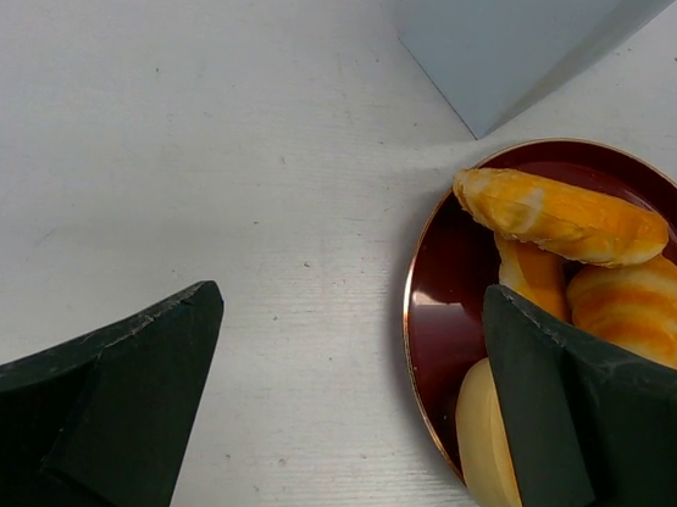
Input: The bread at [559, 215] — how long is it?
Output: ~12.5 cm.
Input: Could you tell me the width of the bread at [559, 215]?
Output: ~3.8 cm.
